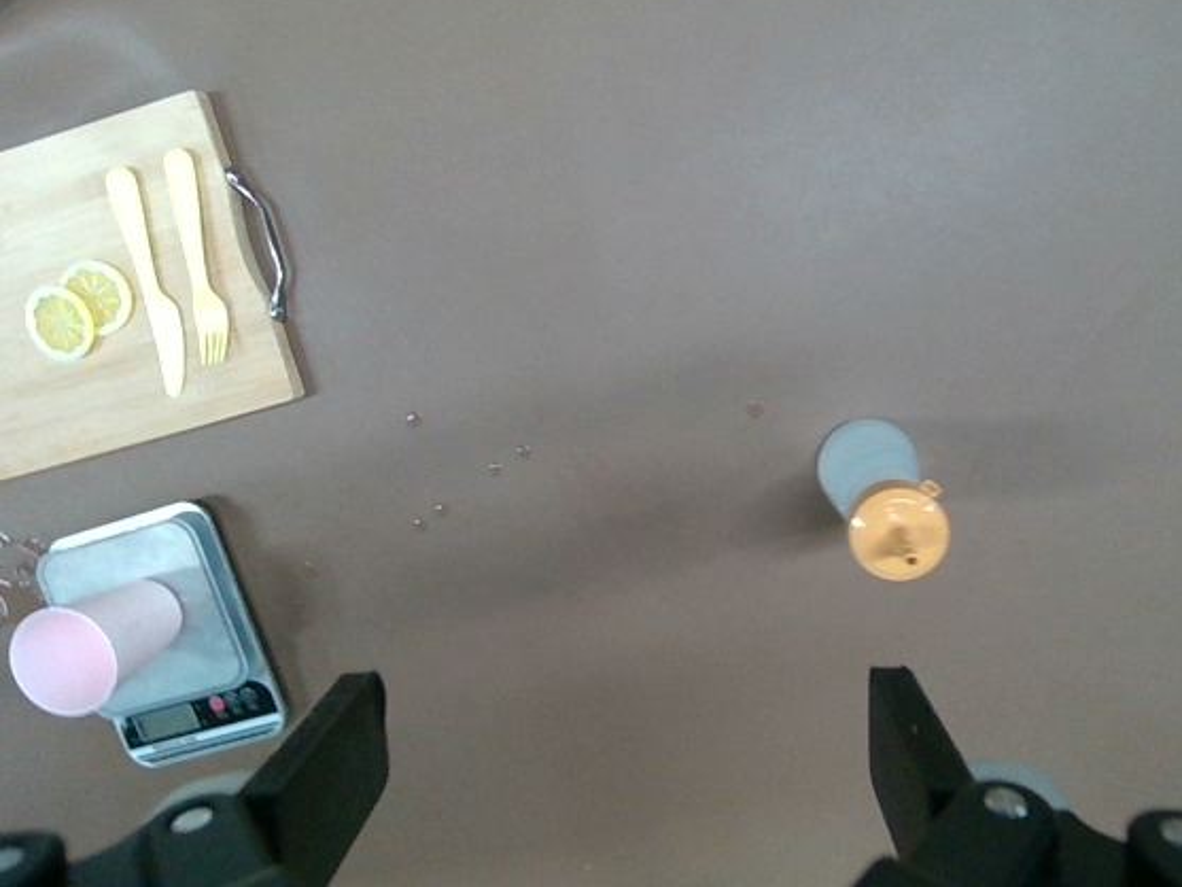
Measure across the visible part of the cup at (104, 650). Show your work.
Physical size ≈ 6.2 cm
Opposite edges: (65, 606), (127, 675)
Size in the image = √((127 − 65)² + (675 − 606)²) = 93 px
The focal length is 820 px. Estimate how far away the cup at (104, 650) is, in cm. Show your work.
Depth = focal length × physical size ÷ size in the image = 820 × 6.2 ÷ 93 = 54.7 cm
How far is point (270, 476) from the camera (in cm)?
65.2
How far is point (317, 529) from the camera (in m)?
0.655
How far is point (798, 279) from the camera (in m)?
0.588
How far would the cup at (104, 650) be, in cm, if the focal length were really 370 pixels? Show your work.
Depth = focal length × physical size ÷ size in the image = 370 × 6.2 ÷ 93 = 24.7 cm
